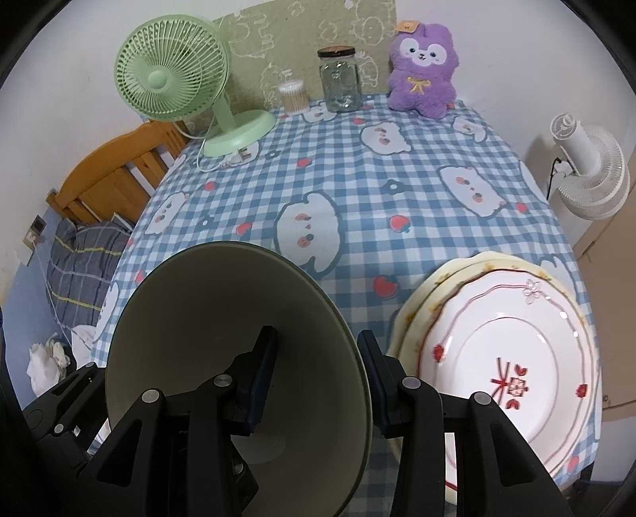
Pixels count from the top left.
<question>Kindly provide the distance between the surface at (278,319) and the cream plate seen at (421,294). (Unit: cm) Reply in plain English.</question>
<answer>Between the surface at (278,319) and the cream plate seen at (421,294), the distance is 12.2 cm.</answer>
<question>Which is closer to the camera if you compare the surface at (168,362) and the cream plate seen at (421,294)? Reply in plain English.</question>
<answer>Out of the surface at (168,362) and the cream plate seen at (421,294), closest to the camera is the surface at (168,362).</answer>
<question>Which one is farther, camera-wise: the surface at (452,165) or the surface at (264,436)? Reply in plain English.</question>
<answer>Seen from the camera, of the surface at (452,165) and the surface at (264,436) the further one is the surface at (452,165).</answer>
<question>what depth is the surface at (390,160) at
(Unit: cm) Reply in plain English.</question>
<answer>The surface at (390,160) sits 31.6 cm from the camera.</answer>
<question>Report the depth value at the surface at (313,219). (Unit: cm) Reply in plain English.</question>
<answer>The camera depth at the surface at (313,219) is 28.3 cm.</answer>
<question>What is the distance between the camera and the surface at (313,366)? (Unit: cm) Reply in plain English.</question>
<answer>The image puts the surface at (313,366) at a depth of 10.0 cm.</answer>
